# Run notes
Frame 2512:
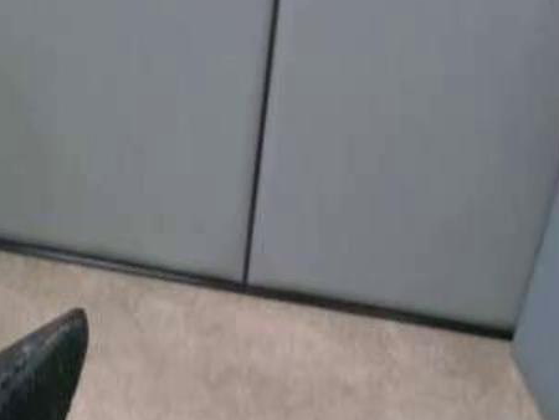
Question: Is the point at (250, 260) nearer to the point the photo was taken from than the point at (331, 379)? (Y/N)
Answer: N

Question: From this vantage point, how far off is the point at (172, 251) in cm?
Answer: The point at (172, 251) sits 87.0 cm from the camera.

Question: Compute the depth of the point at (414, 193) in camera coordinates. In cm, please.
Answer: Along the camera's viewing axis, the point at (414, 193) is 83.0 cm out.

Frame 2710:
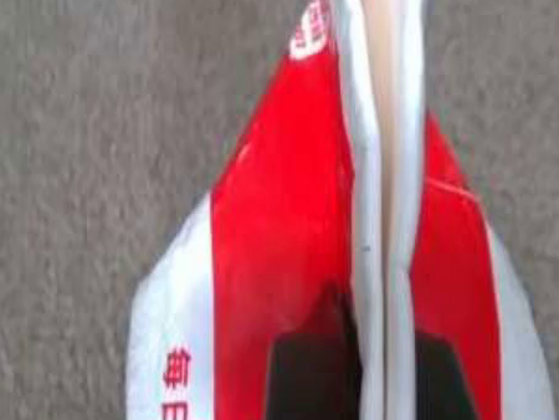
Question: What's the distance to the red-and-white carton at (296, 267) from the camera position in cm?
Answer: The red-and-white carton at (296, 267) appears at a camera distance of 13.5 cm.

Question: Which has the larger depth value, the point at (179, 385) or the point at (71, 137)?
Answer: Between the point at (179, 385) and the point at (71, 137), the more distant from the lens is the point at (71, 137).

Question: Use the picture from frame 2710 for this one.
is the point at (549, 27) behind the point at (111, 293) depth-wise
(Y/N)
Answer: Y

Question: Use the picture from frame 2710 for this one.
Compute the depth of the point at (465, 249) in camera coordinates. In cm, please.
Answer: The point at (465, 249) is at a depth of 14.4 cm.

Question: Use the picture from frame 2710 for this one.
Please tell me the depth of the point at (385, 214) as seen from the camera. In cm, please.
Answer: Seen from the camera, the point at (385, 214) lies at a depth of 11.8 cm.

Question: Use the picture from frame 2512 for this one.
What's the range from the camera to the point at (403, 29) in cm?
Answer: The point at (403, 29) sits 75.7 cm from the camera.

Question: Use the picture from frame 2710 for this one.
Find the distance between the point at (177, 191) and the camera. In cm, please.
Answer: The image puts the point at (177, 191) at a depth of 16.7 cm.

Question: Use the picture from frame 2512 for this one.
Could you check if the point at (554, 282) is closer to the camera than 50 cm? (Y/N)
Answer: N

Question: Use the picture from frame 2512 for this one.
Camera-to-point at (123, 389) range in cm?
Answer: Seen from the camera, the point at (123, 389) lies at a depth of 65.9 cm.

